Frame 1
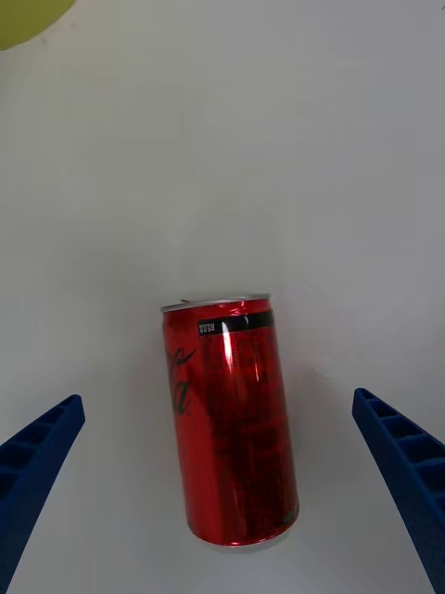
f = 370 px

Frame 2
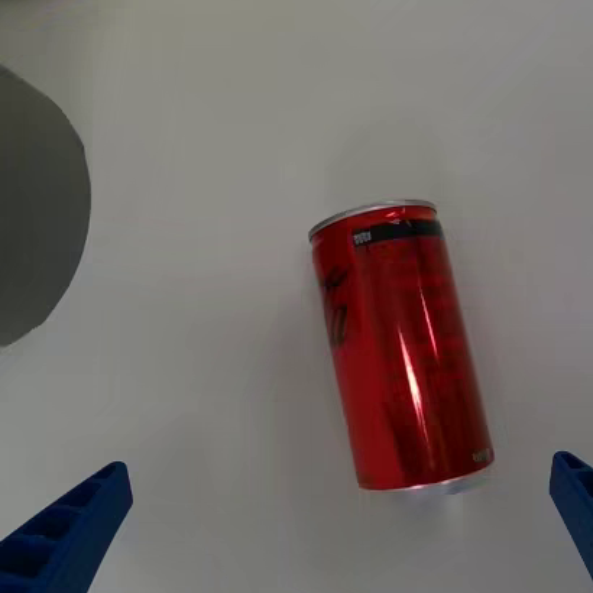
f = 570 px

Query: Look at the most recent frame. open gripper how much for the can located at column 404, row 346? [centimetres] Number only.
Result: 5.0
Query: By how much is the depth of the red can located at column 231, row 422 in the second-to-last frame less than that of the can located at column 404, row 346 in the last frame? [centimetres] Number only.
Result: 5.1
